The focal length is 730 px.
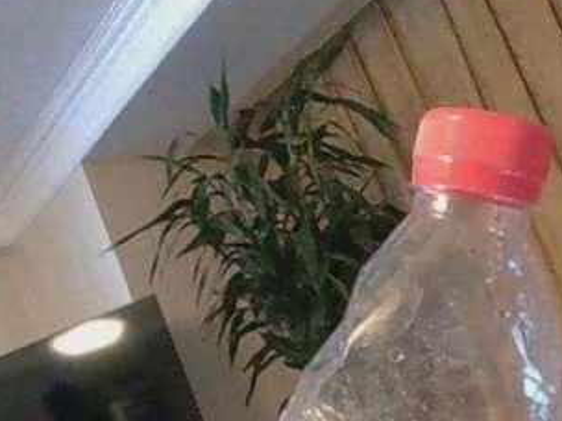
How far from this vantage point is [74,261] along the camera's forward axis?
3029 mm

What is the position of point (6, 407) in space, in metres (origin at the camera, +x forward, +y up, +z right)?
(2.312, -0.637, -0.889)

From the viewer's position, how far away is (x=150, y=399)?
2382 mm

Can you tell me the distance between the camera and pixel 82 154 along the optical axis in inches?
112.31

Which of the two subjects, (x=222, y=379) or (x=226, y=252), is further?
(x=222, y=379)

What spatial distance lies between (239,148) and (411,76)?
74.2cm

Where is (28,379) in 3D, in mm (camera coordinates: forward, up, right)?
(2349, -554, -826)

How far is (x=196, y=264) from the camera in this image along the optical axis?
2.94 metres

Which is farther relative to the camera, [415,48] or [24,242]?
[24,242]

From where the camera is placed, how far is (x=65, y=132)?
2.92m

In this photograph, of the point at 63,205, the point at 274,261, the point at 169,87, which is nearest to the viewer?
the point at 274,261

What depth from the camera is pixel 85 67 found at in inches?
105.70

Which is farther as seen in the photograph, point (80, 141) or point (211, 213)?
point (80, 141)

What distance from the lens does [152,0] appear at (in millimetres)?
2386

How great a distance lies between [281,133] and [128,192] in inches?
33.24

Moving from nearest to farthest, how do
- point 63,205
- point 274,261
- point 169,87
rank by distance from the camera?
point 274,261 → point 169,87 → point 63,205

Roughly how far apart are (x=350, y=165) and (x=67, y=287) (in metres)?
1.46

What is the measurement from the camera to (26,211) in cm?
329.0

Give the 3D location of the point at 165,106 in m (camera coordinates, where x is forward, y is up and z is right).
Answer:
(2.737, 0.374, -0.419)

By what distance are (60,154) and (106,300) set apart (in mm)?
612

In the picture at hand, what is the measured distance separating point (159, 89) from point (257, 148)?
0.47 metres

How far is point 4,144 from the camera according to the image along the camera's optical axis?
3.06 meters

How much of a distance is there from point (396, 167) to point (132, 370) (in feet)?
3.95
